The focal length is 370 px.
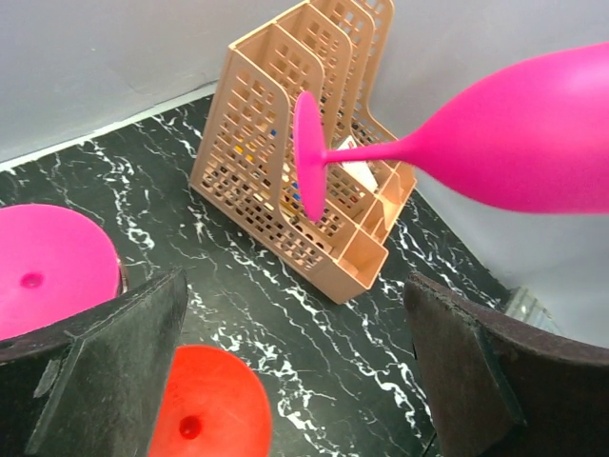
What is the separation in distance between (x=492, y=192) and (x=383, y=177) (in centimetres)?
52.2

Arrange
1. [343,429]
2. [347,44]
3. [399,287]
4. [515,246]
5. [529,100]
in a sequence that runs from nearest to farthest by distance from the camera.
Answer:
1. [529,100]
2. [347,44]
3. [343,429]
4. [399,287]
5. [515,246]

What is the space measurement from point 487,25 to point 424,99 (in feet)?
0.545

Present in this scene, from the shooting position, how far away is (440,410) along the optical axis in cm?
10.9

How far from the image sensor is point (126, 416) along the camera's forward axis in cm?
9.8

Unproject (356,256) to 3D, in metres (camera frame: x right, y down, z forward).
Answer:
(0.101, 0.044, 0.643)

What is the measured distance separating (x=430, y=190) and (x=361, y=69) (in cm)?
34.9

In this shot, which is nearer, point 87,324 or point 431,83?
point 87,324

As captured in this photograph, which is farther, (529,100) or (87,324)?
(529,100)

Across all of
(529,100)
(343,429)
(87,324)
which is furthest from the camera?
(343,429)

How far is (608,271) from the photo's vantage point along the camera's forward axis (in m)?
0.704

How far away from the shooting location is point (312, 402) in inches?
21.07

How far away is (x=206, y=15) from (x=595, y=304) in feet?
2.981

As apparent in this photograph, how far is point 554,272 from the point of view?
30.27 inches

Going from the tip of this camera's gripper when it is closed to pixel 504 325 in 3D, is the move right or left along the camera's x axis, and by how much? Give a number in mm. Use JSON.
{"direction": "right", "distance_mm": 52}

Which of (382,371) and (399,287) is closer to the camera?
(382,371)

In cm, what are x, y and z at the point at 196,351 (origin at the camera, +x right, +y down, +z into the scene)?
(-5.0, 5.9, 18.3)

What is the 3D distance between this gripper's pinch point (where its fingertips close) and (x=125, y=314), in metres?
0.068

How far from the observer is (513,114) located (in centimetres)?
16.7

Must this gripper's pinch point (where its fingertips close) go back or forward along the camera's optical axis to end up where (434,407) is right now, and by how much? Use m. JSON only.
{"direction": "back", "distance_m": 0.036}

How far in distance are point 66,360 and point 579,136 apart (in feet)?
0.645

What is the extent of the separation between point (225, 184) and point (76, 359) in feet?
1.663

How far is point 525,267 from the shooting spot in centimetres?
80.1

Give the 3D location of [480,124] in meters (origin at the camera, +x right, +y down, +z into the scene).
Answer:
(0.086, -0.050, 0.175)

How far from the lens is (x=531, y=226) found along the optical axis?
29.59 inches

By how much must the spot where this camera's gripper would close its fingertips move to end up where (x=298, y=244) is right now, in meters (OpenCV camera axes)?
(0.003, 0.001, 0.418)

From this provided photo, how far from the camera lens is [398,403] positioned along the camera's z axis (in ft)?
1.930
